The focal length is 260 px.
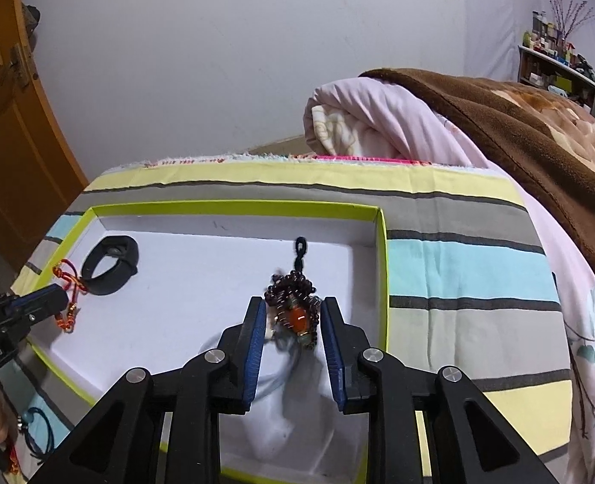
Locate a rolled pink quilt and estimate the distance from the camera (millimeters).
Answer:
[378, 119], 383 millimeters

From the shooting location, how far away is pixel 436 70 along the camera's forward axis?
42.52 inches

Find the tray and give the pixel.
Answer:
[382,277]

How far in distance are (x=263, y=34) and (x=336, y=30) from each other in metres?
0.32

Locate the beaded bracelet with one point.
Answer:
(293, 309)

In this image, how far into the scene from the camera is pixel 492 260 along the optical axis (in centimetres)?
14.8

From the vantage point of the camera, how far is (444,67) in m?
1.07

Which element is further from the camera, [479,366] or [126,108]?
[126,108]

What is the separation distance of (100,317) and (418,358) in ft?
0.73

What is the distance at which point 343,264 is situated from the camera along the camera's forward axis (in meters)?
0.17

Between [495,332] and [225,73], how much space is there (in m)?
1.17

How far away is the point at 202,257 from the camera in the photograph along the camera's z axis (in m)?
0.19

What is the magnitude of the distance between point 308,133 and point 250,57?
2.047 ft

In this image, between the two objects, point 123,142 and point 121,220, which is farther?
point 123,142

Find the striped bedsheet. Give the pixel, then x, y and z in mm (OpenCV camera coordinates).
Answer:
[456, 252], at (110, 7, 159)

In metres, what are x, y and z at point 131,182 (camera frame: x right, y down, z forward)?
(-0.220, -0.079, 0.294)

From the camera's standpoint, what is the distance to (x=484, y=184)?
0.656 feet

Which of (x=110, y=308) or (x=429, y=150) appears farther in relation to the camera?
(x=429, y=150)

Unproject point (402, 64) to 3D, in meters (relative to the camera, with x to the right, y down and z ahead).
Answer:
(0.536, -0.895, 1.033)

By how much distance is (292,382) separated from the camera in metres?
0.12

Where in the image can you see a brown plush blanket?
(550, 132)

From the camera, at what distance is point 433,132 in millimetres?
314
